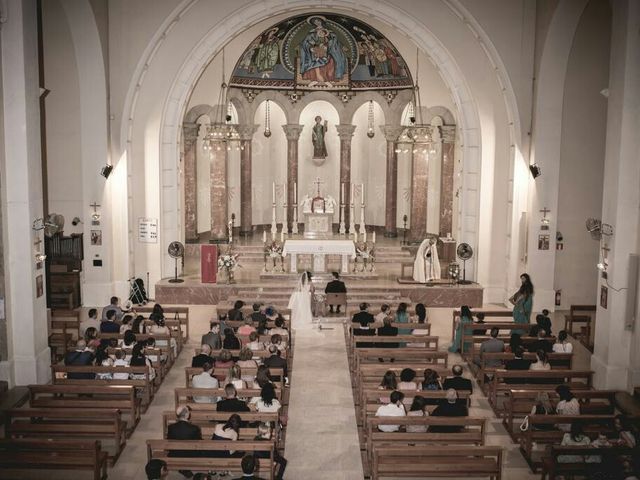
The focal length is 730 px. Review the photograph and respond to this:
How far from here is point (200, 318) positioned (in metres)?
18.2

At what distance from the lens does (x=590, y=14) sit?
18000mm

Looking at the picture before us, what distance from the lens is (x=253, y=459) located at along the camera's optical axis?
7.90 meters

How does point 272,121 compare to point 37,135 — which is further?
point 272,121

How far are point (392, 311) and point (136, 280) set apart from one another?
22.9 feet

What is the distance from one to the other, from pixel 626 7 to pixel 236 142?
51.2ft

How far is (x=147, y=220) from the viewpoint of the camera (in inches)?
785

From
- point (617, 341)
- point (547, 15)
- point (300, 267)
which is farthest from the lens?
point (300, 267)

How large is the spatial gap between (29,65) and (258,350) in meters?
6.43

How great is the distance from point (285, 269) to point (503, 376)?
387 inches

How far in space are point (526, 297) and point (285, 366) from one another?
594cm

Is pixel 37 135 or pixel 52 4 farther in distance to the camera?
pixel 52 4

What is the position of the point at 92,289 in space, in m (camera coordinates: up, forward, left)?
(-1.32, 19.36, 6.05)

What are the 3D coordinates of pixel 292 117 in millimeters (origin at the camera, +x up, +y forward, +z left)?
(4383, 26031, 984)

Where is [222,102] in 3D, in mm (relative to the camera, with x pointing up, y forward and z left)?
(4486, 23734, 3181)

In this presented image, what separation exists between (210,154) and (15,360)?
1316cm

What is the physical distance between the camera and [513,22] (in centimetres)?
1864

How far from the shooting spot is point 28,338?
12.9 metres

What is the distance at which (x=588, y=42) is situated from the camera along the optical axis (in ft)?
59.9

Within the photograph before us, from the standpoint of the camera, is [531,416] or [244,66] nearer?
[531,416]

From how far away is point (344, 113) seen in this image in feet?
84.9

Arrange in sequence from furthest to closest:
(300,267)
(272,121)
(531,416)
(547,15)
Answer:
(272,121)
(300,267)
(547,15)
(531,416)

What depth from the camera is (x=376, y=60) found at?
24.9 meters
